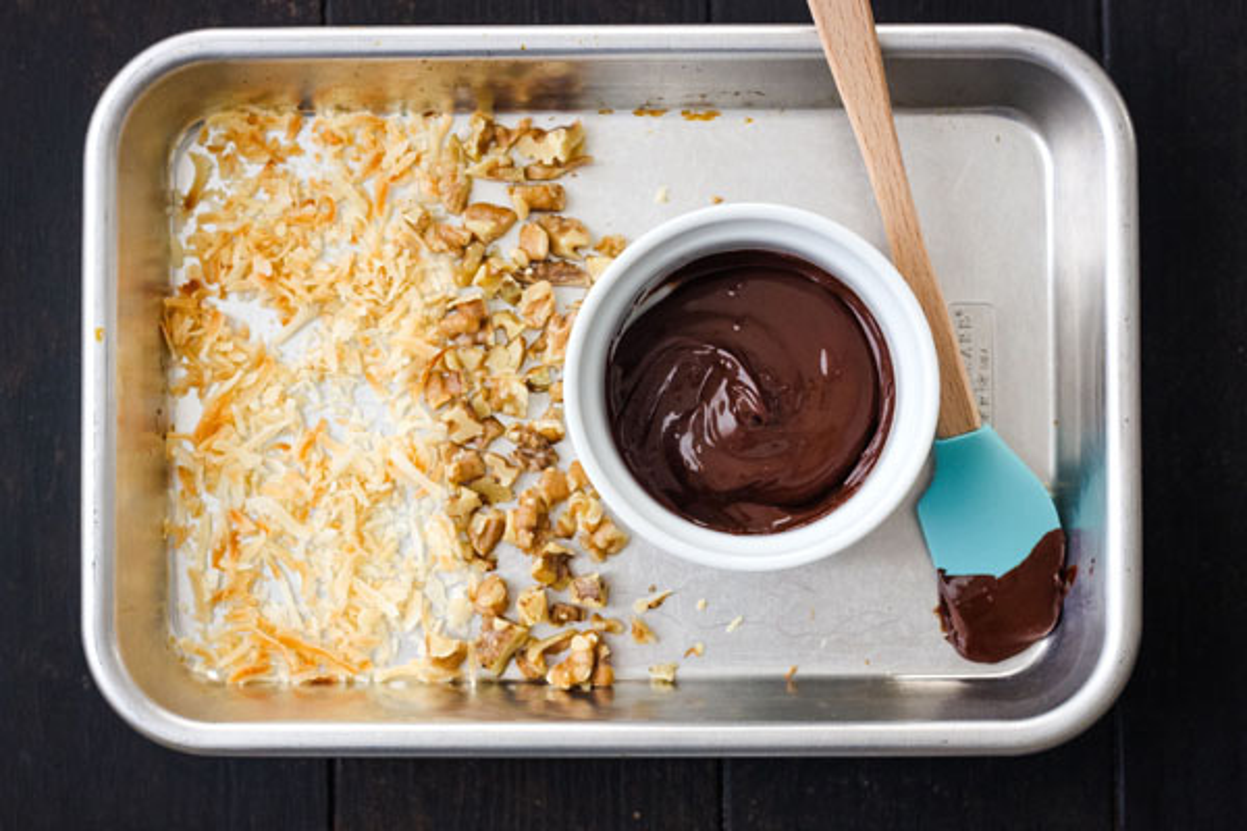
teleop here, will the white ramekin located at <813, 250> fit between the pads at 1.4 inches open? No.
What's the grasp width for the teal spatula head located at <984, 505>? 1.4 inches.
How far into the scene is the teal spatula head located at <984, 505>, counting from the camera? 15.4 inches.
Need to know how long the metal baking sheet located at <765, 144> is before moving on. 9.9 inches.
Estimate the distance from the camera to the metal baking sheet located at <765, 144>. 15.9 inches.
